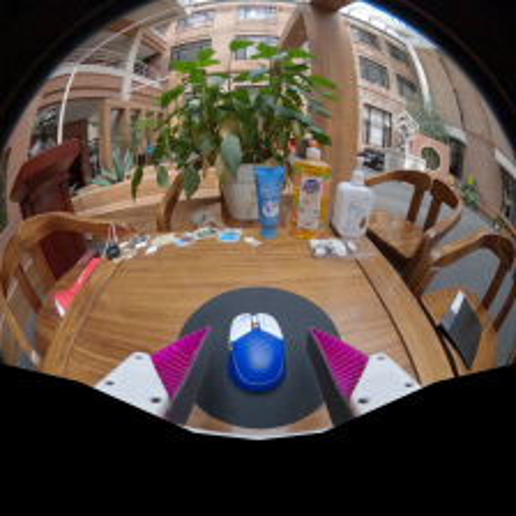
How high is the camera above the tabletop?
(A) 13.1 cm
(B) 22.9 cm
B
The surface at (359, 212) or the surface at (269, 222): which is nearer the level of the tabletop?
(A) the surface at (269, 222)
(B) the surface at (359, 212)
A
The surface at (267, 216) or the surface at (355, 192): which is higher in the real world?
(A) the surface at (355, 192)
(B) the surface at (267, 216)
A
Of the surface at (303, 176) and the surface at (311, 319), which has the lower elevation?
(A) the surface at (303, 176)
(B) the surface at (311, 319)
B
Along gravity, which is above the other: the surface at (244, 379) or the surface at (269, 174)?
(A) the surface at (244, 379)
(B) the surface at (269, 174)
B
